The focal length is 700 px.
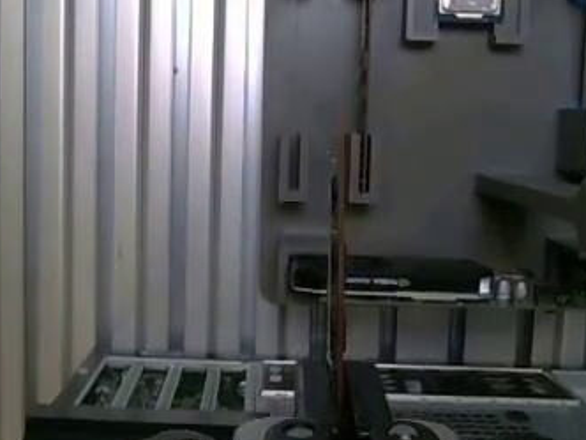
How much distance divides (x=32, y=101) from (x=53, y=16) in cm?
4.7

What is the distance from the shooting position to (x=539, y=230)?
38.3 cm

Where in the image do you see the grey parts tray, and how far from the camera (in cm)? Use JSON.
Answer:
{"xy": [426, 166], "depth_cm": 37.4}

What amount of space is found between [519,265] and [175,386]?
195mm

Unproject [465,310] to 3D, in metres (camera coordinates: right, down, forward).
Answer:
(0.096, 0.050, 0.395)

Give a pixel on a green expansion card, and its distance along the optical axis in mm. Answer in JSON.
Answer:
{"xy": [426, 276], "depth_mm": 313}

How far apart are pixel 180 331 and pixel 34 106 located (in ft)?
0.478

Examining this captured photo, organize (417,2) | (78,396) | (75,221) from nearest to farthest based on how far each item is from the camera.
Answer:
1. (78,396)
2. (417,2)
3. (75,221)

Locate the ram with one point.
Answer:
(336,239)

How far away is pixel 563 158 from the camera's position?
369mm

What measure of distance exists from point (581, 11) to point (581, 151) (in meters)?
0.079

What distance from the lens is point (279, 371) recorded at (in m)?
0.371

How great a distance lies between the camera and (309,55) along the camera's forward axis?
36.4 centimetres

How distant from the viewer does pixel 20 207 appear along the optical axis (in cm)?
37.7

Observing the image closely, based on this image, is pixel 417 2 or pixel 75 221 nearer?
pixel 417 2

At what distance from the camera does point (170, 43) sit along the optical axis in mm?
369

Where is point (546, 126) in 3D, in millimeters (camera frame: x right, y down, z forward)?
(136, -51, 375)

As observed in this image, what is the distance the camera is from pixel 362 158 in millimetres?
361

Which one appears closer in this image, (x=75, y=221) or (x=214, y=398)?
(x=214, y=398)

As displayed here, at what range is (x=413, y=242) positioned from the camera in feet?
1.243
